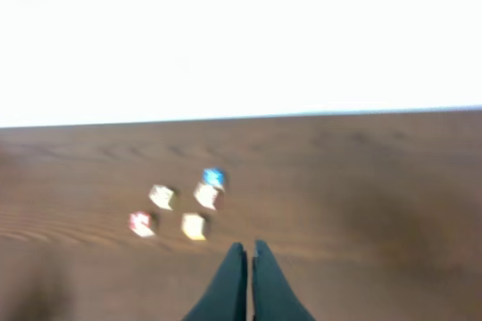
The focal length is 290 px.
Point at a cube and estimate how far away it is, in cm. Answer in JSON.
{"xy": [162, 194], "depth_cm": 57.9}
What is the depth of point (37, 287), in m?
0.537
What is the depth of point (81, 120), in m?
0.816
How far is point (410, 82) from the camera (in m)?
0.579
